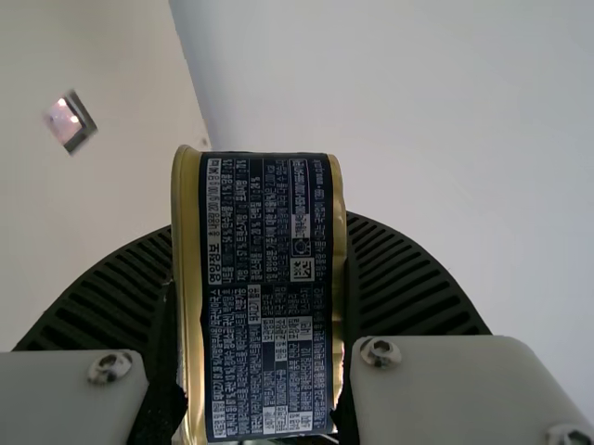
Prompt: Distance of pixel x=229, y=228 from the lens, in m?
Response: 0.100 metres.

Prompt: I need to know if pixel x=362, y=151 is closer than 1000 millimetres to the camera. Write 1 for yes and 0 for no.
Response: 1

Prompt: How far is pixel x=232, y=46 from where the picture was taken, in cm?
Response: 61.2 centimetres.

